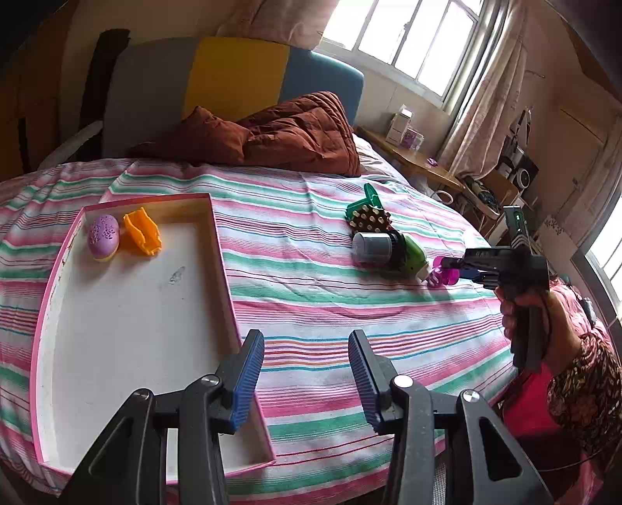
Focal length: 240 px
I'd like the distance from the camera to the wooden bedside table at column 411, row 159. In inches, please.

approx. 38.2 in

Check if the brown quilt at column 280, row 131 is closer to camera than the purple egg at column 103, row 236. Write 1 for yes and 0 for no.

0

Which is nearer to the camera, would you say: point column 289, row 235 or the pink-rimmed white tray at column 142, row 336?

the pink-rimmed white tray at column 142, row 336

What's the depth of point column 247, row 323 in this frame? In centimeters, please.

approx. 21.0 cm

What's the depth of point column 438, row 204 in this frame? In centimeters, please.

approx. 67.7 cm

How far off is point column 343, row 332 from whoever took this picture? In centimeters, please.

approx. 23.8 cm

